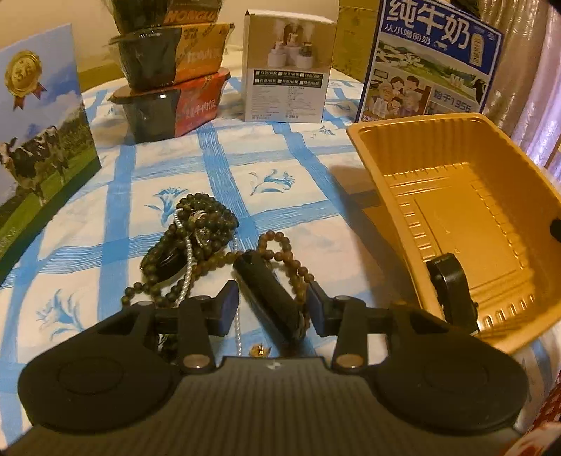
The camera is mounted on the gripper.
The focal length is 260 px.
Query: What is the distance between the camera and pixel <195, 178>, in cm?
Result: Depth: 28.8 cm.
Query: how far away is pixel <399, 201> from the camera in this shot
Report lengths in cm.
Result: Looks like 27.4 cm.
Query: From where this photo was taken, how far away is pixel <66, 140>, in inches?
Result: 8.6 in or so.
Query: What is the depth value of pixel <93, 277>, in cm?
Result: It's about 18.1 cm away.
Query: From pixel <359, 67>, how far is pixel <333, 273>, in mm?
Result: Estimated: 857 mm.
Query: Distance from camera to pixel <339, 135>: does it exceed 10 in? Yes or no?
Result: yes
